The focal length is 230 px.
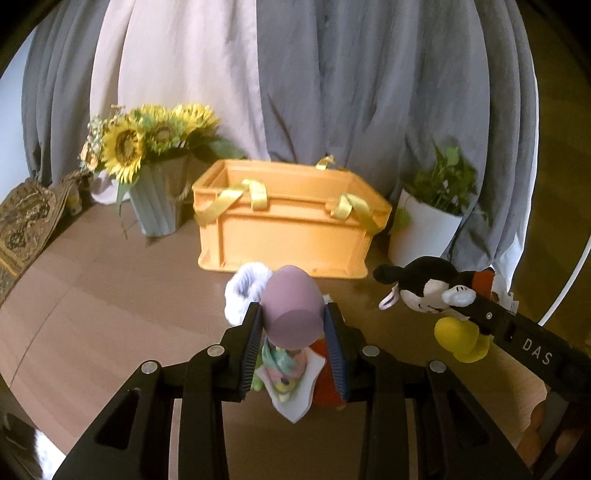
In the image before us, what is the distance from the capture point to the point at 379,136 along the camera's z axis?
0.38 metres

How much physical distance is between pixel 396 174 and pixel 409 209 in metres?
0.14

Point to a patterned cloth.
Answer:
[22, 222]

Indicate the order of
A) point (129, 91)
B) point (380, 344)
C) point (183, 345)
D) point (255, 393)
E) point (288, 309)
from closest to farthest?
point (288, 309) → point (255, 393) → point (183, 345) → point (380, 344) → point (129, 91)

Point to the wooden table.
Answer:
(92, 307)

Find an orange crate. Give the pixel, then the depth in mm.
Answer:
[288,233], 325 mm

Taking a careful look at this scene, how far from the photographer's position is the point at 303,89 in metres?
0.36

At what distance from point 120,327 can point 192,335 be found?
0.11 m

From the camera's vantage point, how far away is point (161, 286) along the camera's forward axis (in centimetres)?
30.6

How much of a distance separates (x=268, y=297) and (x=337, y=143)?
429mm

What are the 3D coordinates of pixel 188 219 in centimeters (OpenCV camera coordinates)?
(-23.9, -7.2, 47.7)

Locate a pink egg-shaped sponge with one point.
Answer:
(292, 310)

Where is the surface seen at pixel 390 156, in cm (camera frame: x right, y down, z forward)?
(20.3, -19.5, 41.1)

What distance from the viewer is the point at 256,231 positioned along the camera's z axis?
1.050 ft

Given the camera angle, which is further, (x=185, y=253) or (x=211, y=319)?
(x=185, y=253)

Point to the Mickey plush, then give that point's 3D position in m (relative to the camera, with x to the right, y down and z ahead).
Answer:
(429, 288), at (0.117, 0.032, 0.169)

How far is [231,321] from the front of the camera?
0.27m

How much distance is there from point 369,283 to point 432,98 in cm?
42.4

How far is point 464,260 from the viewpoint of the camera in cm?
42.1

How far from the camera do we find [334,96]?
14.74 inches

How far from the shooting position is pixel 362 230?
12.79 inches

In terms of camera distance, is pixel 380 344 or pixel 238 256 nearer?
pixel 380 344
